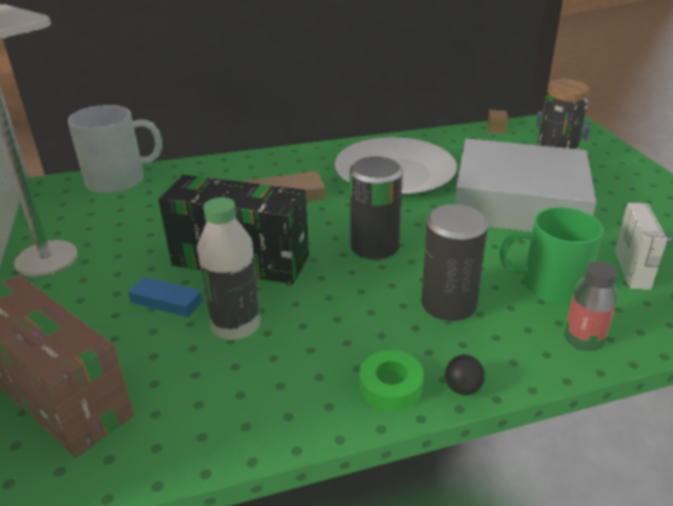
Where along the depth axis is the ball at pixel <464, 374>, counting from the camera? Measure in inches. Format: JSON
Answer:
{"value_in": 23.5}
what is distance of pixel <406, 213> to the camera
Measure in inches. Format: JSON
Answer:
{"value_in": 35.5}
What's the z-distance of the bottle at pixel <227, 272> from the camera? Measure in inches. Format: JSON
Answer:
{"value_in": 25.4}
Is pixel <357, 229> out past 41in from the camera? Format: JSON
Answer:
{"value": false}
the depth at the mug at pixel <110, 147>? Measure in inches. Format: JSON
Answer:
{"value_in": 36.6}
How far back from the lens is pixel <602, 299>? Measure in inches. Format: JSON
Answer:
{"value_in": 24.6}
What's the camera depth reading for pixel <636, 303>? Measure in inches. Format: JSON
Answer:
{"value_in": 28.6}
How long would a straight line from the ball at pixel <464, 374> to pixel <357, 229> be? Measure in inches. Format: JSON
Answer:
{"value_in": 10.2}
